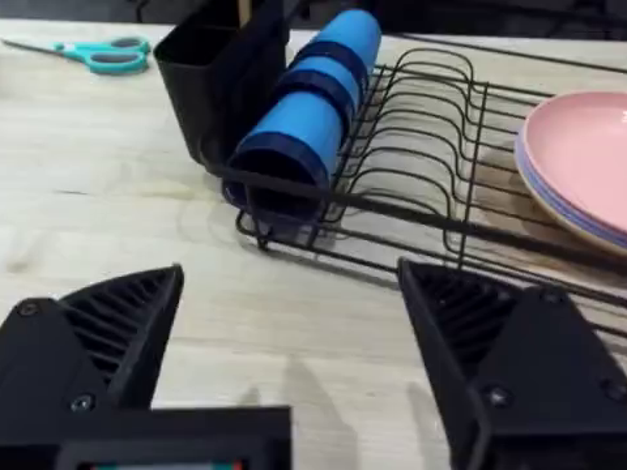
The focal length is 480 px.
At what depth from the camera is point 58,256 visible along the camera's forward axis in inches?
14.90

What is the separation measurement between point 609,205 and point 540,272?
0.245 ft

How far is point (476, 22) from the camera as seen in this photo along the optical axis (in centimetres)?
228.9

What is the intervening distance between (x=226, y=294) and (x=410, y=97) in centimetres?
30.6

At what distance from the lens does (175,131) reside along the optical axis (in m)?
0.485

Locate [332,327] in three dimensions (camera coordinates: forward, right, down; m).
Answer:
(0.348, 0.013, 0.067)

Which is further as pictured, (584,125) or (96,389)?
(584,125)

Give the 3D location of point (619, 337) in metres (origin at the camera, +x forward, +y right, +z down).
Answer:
(0.346, 0.212, 0.071)

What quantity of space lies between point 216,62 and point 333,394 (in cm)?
24.0

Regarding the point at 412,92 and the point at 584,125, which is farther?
the point at 412,92

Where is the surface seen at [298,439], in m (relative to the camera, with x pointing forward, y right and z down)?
(0.297, -0.010, 0.126)

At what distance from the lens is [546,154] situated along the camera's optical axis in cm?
41.2

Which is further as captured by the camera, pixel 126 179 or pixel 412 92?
pixel 412 92

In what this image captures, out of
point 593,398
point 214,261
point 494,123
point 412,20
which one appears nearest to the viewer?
point 593,398

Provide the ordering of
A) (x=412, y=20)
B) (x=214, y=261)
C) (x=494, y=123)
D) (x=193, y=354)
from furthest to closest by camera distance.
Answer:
(x=412, y=20) → (x=494, y=123) → (x=214, y=261) → (x=193, y=354)

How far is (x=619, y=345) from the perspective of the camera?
1.126ft

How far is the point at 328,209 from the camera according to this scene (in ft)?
1.364

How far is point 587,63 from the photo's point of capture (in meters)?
0.579

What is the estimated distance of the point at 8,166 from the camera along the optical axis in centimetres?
44.5

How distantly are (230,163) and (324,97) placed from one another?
0.327 feet

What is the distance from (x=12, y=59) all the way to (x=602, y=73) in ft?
2.315

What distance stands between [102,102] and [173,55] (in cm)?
19.5

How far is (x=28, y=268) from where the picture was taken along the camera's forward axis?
14.57 inches
